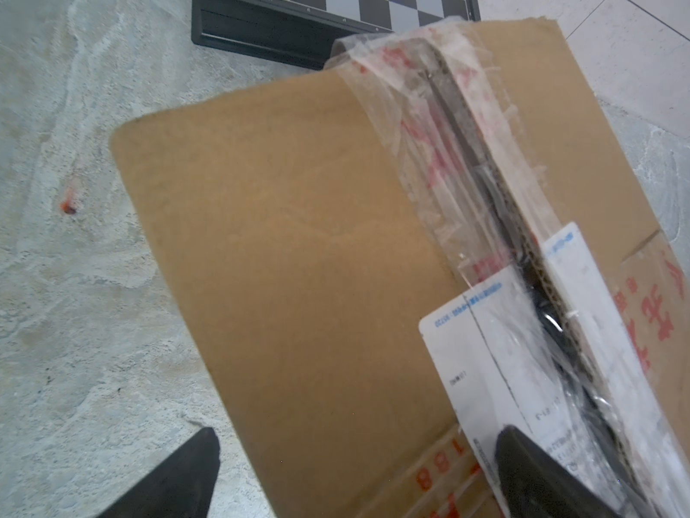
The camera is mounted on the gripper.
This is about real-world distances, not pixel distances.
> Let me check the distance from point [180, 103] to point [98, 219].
Around 9.4 cm
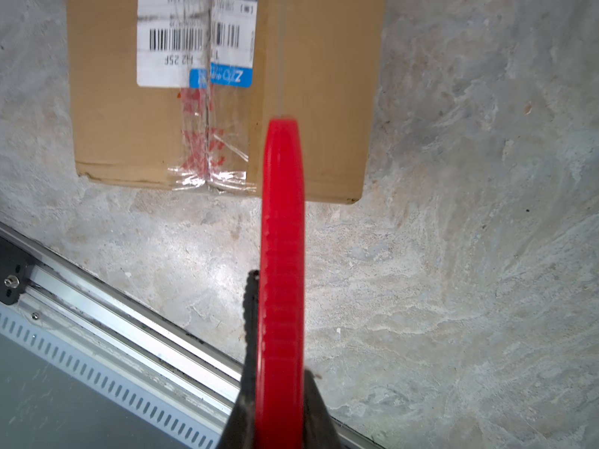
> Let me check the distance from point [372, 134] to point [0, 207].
Around 46.7 cm
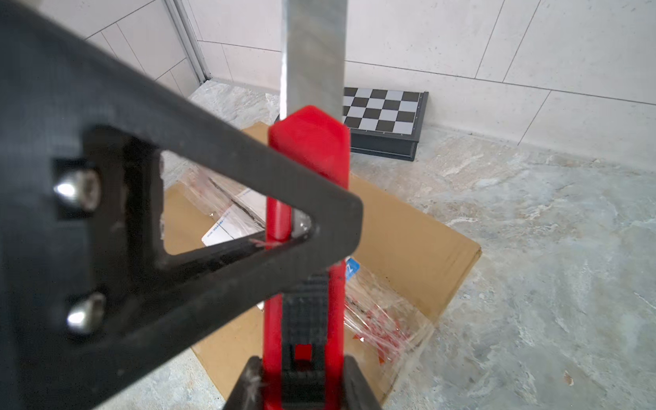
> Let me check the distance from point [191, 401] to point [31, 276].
Around 32.0 cm
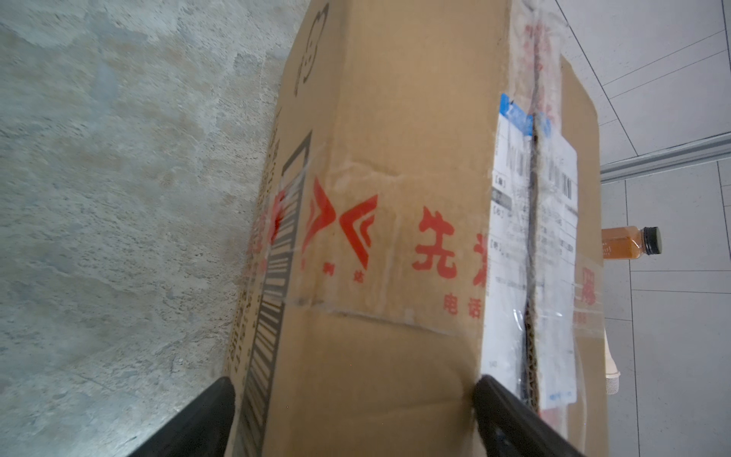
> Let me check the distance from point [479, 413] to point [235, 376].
Around 10.1 cm
